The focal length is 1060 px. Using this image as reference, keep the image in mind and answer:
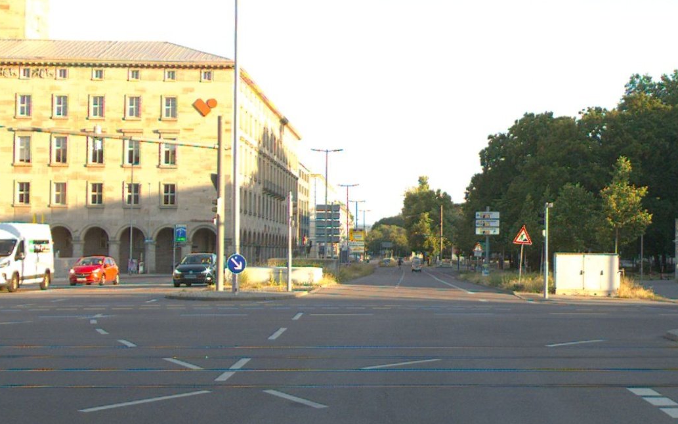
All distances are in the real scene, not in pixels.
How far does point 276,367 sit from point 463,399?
3.52 metres

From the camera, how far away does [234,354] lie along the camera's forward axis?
49.3 ft

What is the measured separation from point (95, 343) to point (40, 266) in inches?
1184

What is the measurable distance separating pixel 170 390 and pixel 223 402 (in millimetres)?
1110

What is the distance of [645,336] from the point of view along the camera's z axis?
18290 mm

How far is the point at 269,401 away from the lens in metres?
10.2

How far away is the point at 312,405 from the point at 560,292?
36291 millimetres

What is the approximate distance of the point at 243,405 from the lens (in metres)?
9.97

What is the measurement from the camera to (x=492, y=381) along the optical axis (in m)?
11.7

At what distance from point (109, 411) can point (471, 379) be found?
164 inches

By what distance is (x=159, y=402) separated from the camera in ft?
33.3

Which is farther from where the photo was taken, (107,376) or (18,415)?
(107,376)

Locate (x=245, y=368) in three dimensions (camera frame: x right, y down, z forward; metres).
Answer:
(-1.13, 1.82, 13.04)

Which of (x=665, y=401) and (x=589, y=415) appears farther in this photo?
(x=665, y=401)

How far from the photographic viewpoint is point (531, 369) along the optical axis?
41.9 feet

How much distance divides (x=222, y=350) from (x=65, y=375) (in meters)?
3.57

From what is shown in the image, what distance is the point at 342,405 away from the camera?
9965 millimetres

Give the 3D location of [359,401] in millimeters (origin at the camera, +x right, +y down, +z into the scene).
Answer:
(195, 1715, 10061)

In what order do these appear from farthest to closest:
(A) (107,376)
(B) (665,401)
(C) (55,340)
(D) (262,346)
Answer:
(C) (55,340)
(D) (262,346)
(A) (107,376)
(B) (665,401)

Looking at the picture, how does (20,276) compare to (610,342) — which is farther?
(20,276)

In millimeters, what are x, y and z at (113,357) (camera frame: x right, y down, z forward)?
(-3034, 1876, 14593)

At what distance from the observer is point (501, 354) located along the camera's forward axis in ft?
48.2

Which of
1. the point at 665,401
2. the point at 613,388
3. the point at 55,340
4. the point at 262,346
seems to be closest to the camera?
the point at 665,401
